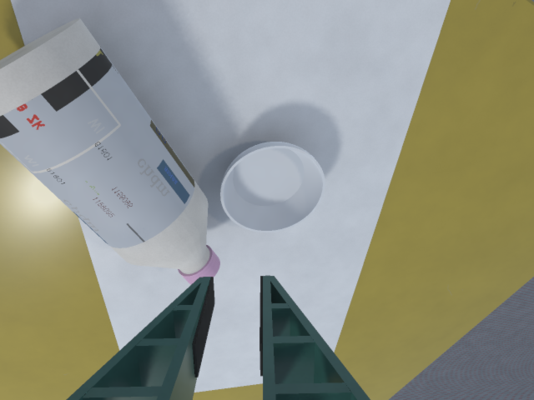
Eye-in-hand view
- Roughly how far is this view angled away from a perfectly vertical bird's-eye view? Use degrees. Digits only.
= 38
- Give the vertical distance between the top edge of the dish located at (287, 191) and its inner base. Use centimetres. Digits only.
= 2.0
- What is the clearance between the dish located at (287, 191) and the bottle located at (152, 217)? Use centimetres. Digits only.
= 0.9
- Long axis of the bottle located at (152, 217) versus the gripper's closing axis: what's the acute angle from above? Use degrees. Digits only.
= 67
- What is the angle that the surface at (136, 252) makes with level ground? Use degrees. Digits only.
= 16
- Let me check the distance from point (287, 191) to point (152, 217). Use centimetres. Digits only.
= 11.7
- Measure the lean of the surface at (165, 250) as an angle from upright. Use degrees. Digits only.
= 79
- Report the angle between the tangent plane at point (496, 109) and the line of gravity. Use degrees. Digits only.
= 90
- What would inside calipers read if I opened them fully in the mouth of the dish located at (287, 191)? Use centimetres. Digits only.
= 7.3
